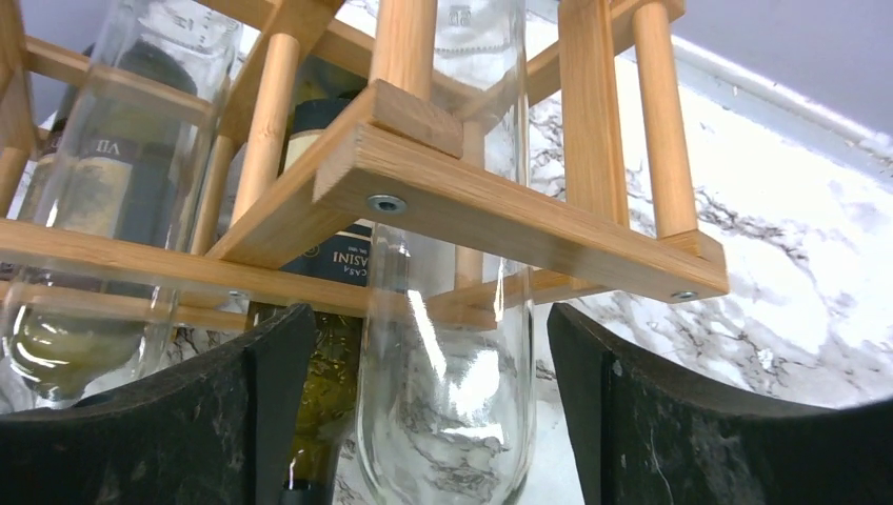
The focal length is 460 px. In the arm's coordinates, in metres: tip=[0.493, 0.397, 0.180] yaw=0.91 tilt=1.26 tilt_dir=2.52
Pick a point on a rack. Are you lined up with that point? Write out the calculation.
Rack: at (385, 152)
Spot straight below the gripper: (432, 313)
Gap right in the picture ≈ 0.006 m (measured parallel to the ground, though from here the point appears left of the landing spot)
Gap up in the picture ≈ 0.006 m
Picture right, in the arm's axes = (cos(yaw), sin(yaw)) = (cos(0.91), sin(0.91)) = (0.614, 0.790)
Picture up, in the arm's axes = (-sin(yaw), cos(yaw)) = (-0.790, 0.614)
Move = gap right * picture right + gap up * picture up = 0.006 * (0.614, 0.790) + 0.006 * (-0.790, 0.614) = (-0.001, 0.008) m
New position = tip + move = (0.493, 0.397) + (-0.001, 0.008) = (0.492, 0.405) m
Distance to move = sqrt((-0.001)^2 + 0.008^2) = 0.008 m
Lined up (within 0.02 m)? 0.008 < 0.02, so yes
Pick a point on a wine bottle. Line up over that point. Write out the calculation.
Wine bottle: at (333, 262)
Spot straight below the gripper: (432, 313)
Gap right in the picture ≈ -0.055 m
Gap up in the picture ≈ 0.038 m
Picture right, in the arm's axes = (cos(yaw), sin(yaw)) = (cos(0.91), sin(0.91)) = (0.614, 0.790)
Picture up, in the arm's axes = (-sin(yaw), cos(yaw)) = (-0.790, 0.614)
Move = gap right * picture right + gap up * picture up = -0.055 * (0.614, 0.790) + 0.038 * (-0.790, 0.614) = (-0.064, -0.020) m
New position = tip + move = (0.493, 0.397) + (-0.064, -0.020) = (0.429, 0.377) m
Distance to move = sqrt((-0.064)^2 + (-0.020)^2) = 0.067 m
Lined up already (within 0.02 m)? 0.067 >= 0.02, so no
